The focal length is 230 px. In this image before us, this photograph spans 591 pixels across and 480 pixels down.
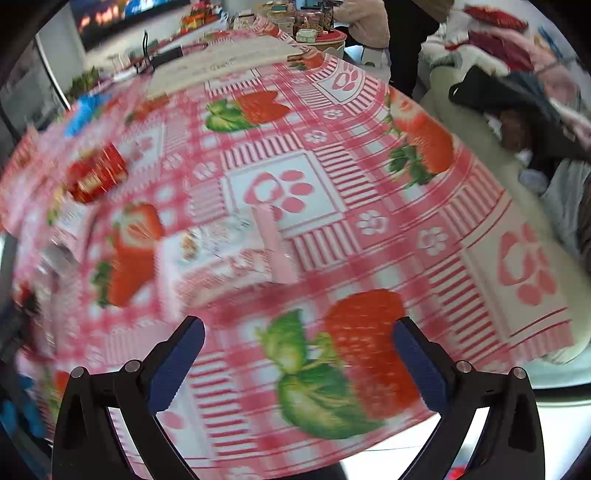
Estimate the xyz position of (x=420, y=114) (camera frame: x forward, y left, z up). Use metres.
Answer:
(0.125, -0.089, 0.100)

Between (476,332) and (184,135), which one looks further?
(184,135)

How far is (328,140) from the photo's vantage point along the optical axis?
0.18 m

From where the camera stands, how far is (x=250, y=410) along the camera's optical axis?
0.334 feet

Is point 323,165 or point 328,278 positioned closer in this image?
point 328,278

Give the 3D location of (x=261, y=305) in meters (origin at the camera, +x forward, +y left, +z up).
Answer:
(0.128, 0.021, -0.030)

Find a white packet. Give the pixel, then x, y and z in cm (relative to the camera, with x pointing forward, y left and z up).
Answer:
[218,251], at (12.0, 4.3, 0.1)

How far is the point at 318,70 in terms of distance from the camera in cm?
23.7

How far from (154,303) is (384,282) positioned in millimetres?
147

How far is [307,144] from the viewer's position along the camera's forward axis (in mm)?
176

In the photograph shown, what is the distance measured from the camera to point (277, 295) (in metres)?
0.13

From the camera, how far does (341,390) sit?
0.10 m

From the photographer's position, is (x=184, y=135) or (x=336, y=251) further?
(x=184, y=135)

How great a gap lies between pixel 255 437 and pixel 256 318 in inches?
2.82

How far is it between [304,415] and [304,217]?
12.1cm

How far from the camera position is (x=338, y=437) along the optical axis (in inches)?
3.66

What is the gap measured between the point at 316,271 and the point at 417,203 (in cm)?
8.4

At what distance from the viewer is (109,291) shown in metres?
0.13
